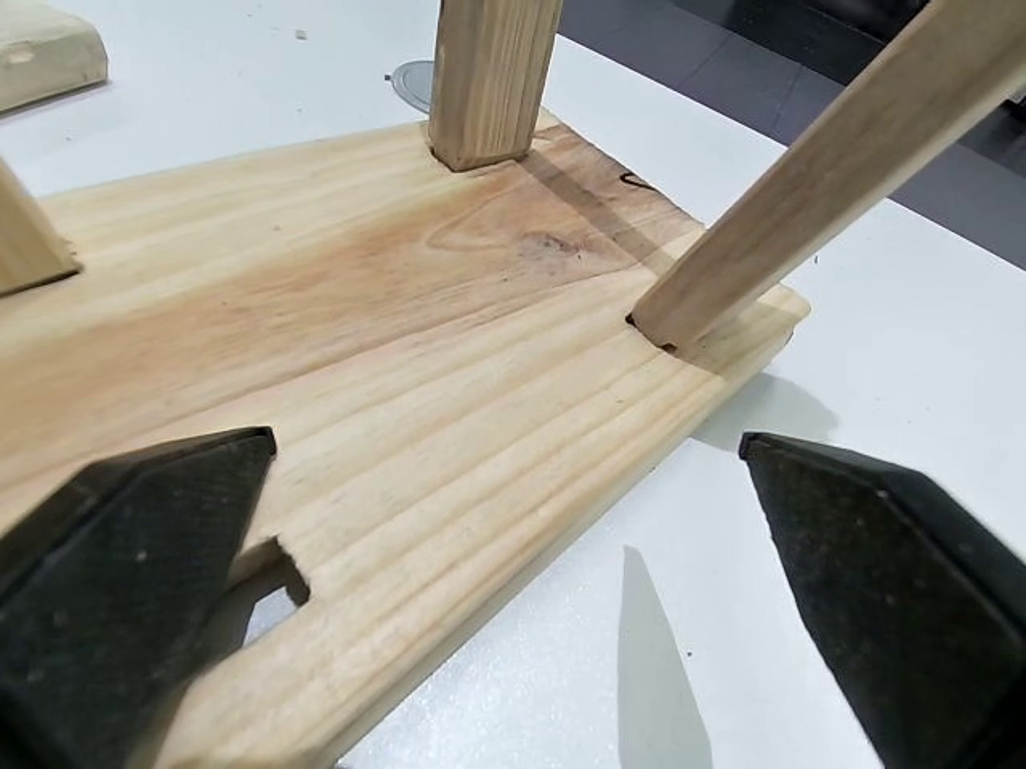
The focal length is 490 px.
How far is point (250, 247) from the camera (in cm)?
13.6
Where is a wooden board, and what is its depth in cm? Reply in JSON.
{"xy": [404, 313], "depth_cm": 13.4}
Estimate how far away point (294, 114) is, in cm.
20.6
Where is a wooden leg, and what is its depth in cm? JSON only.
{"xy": [956, 63], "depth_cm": 8.5}
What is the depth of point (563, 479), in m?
0.112
